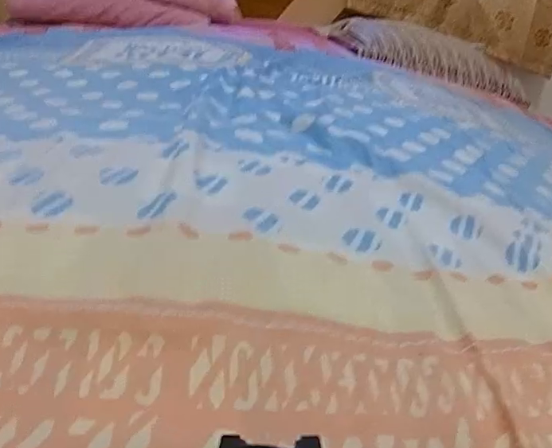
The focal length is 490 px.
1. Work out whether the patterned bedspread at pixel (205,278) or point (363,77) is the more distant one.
point (363,77)
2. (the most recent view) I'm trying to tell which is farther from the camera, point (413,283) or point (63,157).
point (63,157)
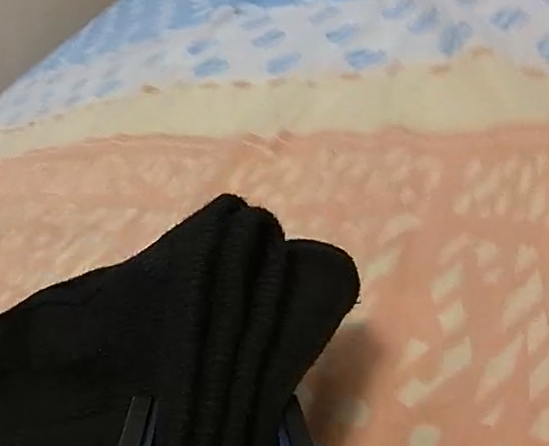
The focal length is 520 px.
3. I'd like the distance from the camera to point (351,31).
roughly 37.1 centimetres
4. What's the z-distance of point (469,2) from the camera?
roughly 34.3 centimetres
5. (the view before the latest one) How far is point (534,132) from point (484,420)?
roughly 95.6 centimetres
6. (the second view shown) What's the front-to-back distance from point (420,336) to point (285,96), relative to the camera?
roughly 17.1 centimetres
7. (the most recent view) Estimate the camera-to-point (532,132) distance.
roughly 21.3 centimetres
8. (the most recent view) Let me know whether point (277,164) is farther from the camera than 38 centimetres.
no
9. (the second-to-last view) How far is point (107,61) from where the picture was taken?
roughly 71.4 centimetres
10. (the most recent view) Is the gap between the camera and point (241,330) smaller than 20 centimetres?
yes
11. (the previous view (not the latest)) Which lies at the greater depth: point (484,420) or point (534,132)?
point (534,132)
